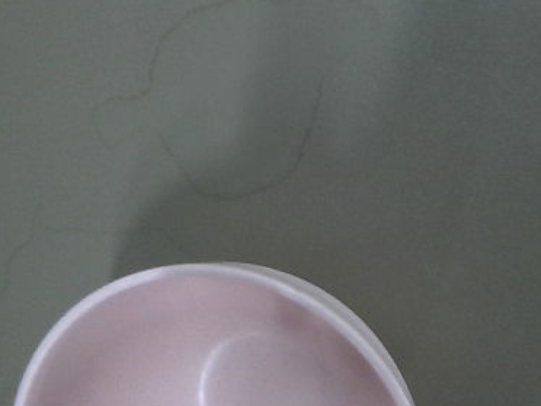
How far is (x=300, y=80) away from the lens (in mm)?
223

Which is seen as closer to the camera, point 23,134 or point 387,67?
point 387,67

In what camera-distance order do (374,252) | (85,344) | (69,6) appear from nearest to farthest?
1. (85,344)
2. (374,252)
3. (69,6)

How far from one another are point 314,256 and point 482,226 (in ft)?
0.186

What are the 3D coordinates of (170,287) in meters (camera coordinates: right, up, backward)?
(-0.027, -0.023, -0.190)

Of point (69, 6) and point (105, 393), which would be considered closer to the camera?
point (105, 393)

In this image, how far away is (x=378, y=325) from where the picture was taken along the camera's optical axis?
0.225 meters

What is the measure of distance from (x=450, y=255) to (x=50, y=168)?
146 millimetres

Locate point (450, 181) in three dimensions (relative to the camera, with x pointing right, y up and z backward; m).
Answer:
(0.058, 0.007, -0.213)

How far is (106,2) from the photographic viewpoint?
0.786 feet

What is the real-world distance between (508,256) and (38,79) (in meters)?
0.176

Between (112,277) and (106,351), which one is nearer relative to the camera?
(106,351)

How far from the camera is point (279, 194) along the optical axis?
0.230 m

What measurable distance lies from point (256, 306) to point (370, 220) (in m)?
0.047

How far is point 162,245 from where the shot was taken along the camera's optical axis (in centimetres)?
24.4

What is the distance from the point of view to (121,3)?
0.238m

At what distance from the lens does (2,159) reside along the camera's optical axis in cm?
25.8

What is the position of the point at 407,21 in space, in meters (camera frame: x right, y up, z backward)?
(0.044, 0.058, -0.211)

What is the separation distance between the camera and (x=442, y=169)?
21.3cm

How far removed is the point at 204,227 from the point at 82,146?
2.12 inches

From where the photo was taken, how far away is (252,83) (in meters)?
0.228

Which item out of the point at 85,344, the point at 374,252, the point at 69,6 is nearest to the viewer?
the point at 85,344

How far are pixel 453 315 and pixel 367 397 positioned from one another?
39 millimetres
